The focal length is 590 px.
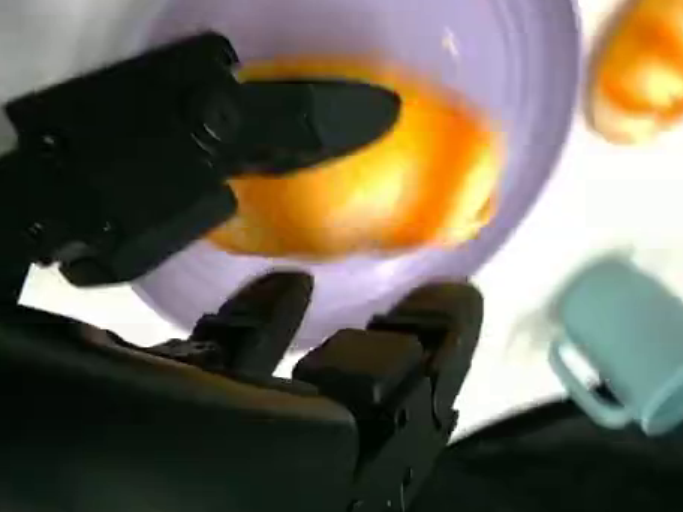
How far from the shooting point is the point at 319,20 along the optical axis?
20.0 centimetres

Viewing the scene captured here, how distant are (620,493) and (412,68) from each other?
67.9 cm

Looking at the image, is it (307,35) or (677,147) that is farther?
(677,147)

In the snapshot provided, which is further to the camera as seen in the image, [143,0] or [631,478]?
[631,478]

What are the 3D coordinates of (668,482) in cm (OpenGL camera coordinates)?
(41.1, -28.6, -70.2)

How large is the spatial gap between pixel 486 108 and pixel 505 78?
0.047 ft

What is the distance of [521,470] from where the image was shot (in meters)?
0.731

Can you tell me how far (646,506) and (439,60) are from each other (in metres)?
0.685

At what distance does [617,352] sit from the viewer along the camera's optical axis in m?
0.347

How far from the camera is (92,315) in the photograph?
23.5 cm

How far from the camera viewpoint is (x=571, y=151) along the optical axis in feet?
0.979

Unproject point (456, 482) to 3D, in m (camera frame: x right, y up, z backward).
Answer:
(0.146, -0.289, -0.728)

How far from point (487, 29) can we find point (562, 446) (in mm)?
664

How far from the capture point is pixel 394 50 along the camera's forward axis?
0.219 m

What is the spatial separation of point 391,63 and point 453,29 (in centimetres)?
2.7

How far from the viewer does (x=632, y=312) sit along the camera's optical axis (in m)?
0.350

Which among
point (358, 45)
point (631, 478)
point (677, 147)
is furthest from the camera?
point (631, 478)

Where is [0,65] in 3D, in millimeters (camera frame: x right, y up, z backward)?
(-96, 54, -172)

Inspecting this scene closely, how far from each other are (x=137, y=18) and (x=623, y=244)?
324 mm

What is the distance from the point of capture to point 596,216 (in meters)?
0.346

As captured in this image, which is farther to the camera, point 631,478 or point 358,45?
point 631,478

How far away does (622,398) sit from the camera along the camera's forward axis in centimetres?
34.7

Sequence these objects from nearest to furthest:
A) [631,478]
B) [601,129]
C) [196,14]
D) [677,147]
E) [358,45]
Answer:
[196,14] < [358,45] < [601,129] < [677,147] < [631,478]
